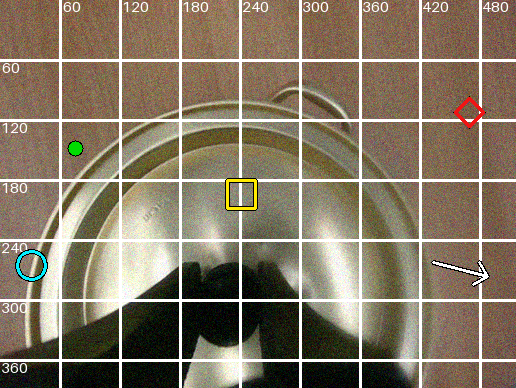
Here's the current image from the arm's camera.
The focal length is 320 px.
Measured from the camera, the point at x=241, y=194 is 14.9 cm away.
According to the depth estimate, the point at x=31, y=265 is 20.8 cm from the camera.
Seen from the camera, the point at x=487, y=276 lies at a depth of 31.0 cm.
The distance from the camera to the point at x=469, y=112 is 31.3 cm.
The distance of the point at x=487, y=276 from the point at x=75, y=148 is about 38.4 cm.
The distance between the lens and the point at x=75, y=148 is 21.8 cm.
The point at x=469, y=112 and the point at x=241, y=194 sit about 28.5 cm from each other.
